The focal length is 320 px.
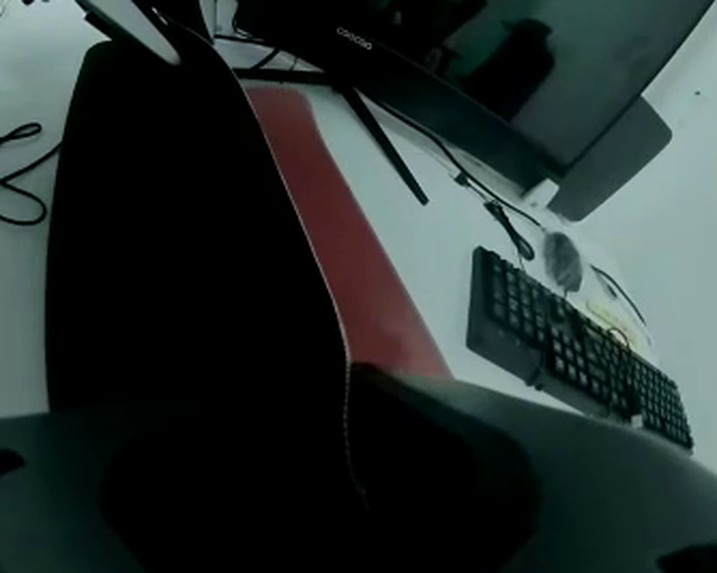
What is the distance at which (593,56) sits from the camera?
0.812 ft

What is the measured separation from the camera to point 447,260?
1.124ft

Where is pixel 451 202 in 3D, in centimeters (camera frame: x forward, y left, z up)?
(40.7, -12.3, 10.6)

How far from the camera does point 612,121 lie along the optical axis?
11.62 inches

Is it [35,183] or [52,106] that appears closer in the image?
[35,183]

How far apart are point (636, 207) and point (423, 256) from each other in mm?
527

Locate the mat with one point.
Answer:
(185, 297)

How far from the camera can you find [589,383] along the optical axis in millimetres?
302

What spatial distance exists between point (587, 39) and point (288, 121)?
33.9 centimetres

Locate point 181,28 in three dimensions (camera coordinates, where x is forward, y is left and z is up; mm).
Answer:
(157, 121, 171)

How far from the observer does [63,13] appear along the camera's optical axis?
237mm

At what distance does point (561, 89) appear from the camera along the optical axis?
0.284 m

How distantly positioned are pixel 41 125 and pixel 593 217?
2.687 ft

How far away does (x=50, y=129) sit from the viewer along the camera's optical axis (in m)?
0.181

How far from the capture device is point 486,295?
0.310m

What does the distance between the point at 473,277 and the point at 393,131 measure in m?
0.241

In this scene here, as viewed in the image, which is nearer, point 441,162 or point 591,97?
point 591,97

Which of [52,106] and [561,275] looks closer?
[52,106]
